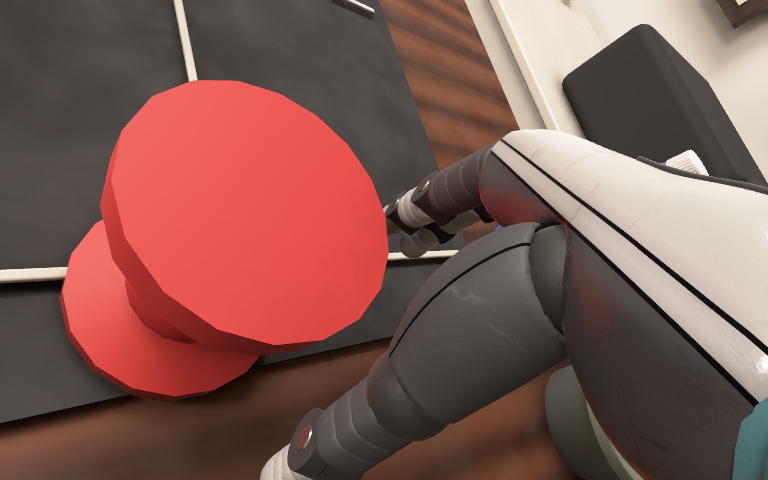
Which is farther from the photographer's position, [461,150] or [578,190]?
[461,150]

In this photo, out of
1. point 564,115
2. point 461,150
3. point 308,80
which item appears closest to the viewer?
point 308,80

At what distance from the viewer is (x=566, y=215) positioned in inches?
3.29

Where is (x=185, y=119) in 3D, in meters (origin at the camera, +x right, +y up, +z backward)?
(-0.058, 0.035, -0.130)

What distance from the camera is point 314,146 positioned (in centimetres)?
15.9

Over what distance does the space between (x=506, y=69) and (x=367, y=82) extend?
470 mm

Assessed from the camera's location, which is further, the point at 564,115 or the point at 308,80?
the point at 564,115

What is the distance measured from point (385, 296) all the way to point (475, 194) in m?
0.147

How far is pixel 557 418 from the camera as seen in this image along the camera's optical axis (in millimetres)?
337

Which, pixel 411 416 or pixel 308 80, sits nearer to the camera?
pixel 411 416

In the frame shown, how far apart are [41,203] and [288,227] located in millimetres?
119

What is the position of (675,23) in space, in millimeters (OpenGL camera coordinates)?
(694, 515, -1060)

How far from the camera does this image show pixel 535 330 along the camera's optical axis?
0.081 m

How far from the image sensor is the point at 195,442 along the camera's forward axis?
188 mm

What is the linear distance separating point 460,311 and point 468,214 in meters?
0.110

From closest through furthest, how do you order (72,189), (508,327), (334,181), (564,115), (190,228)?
(508,327) < (190,228) < (334,181) < (72,189) < (564,115)

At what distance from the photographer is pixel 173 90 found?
0.430 feet

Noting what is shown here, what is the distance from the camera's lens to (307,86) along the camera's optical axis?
31.6 cm

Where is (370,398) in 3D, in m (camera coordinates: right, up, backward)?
(-0.003, -0.037, -0.104)

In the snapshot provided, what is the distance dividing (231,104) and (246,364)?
0.377 ft

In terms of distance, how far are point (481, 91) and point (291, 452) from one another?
1.570ft

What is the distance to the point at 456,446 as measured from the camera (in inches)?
10.94

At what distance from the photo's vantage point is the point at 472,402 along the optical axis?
3.65 inches
